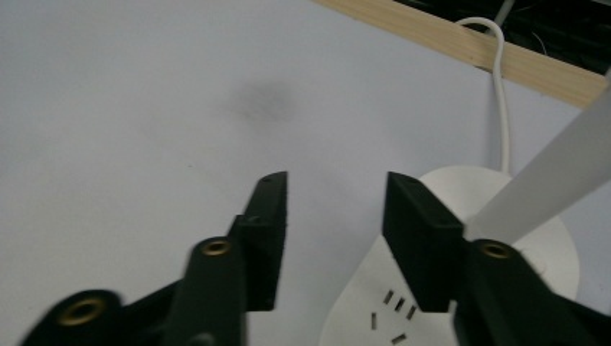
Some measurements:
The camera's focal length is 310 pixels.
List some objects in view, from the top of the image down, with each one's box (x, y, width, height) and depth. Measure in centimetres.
1. wooden strip: [316, 0, 291, 108]; 29.7 cm
2. white desk lamp: [320, 88, 291, 258]; 15.9 cm

